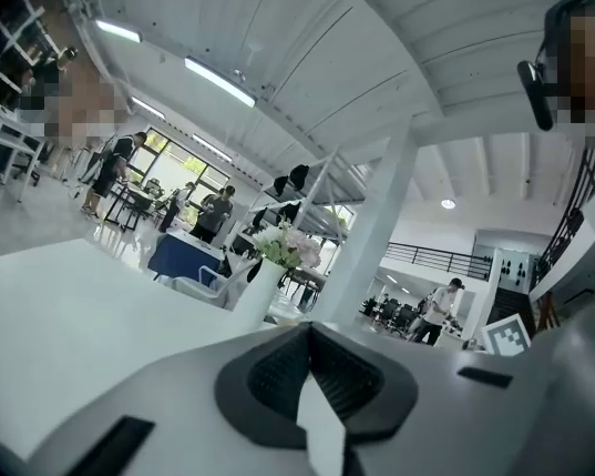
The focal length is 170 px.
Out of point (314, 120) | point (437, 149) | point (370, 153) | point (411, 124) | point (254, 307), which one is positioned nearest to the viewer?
point (254, 307)

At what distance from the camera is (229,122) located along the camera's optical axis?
3.071 metres

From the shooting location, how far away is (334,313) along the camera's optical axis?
1.051m

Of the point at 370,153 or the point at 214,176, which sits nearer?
the point at 370,153

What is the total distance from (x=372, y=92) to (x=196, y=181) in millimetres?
4707

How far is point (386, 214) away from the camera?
1179 millimetres

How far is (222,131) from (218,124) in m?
0.201

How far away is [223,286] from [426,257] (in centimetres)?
639.2

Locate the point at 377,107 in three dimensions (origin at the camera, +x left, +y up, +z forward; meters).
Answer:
(-0.871, 1.472, 1.472)

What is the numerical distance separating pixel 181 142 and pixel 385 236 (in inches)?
219.89

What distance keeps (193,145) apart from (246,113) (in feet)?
8.341

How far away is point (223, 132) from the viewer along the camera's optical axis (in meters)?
3.507

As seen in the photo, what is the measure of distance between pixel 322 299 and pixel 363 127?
210.9cm

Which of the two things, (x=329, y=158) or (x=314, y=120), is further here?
(x=314, y=120)

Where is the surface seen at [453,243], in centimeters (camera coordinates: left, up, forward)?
(-544.8, -18.3, 450.0)

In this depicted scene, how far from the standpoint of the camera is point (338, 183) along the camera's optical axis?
152.3cm

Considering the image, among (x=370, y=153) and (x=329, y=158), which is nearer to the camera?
(x=329, y=158)

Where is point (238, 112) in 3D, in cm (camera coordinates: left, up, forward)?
(112.7, 235.3, 265.1)

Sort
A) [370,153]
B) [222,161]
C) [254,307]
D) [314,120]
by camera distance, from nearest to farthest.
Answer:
[254,307] → [370,153] → [314,120] → [222,161]

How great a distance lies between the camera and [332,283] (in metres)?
1.180

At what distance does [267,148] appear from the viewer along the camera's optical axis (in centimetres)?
346.1

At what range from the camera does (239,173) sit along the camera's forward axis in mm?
4421

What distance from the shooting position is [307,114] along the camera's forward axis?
2.101 meters
